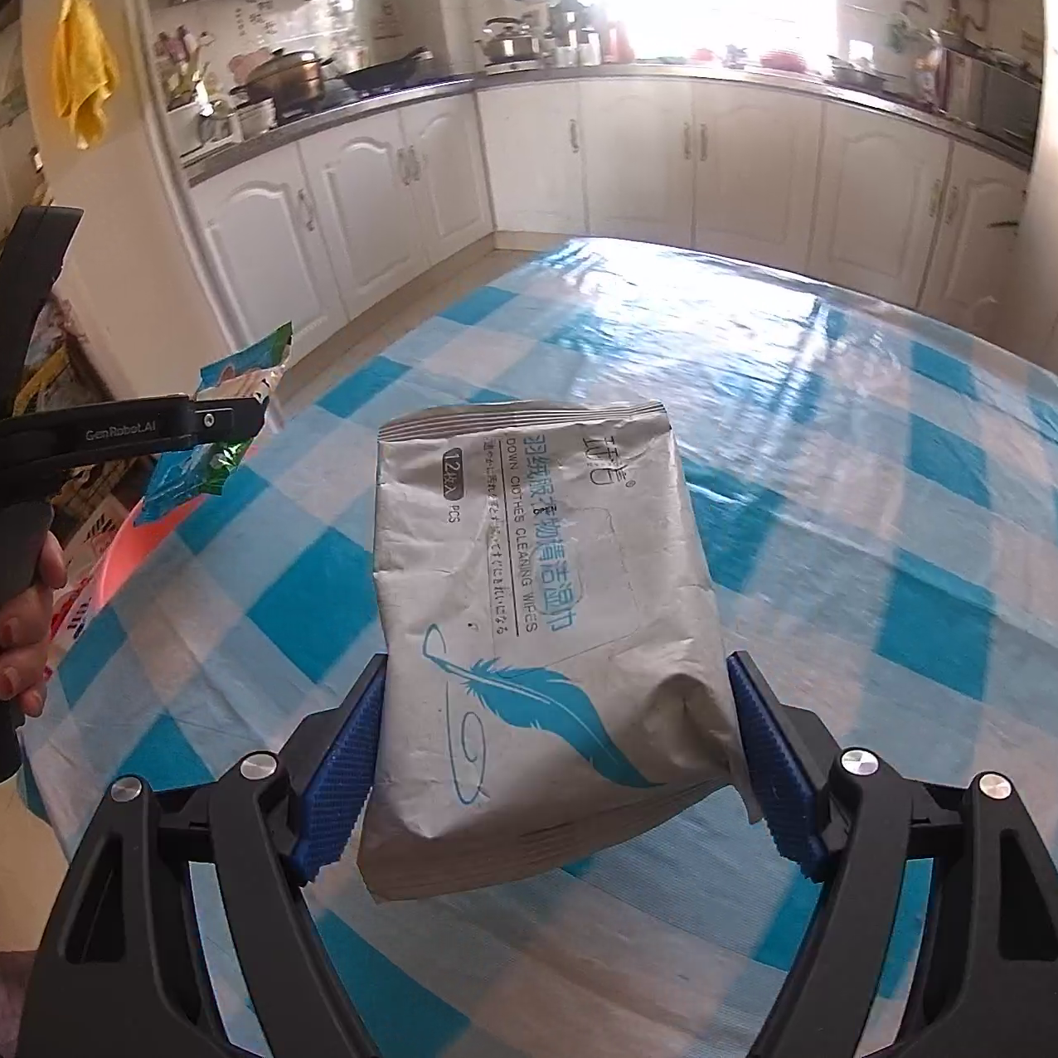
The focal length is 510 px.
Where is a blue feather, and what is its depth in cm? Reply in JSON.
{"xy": [546, 705], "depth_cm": 9.9}
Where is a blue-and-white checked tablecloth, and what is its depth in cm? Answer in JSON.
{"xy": [937, 512], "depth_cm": 19.7}
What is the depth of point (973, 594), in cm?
16.7
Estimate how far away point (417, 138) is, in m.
1.272
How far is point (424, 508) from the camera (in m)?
0.132
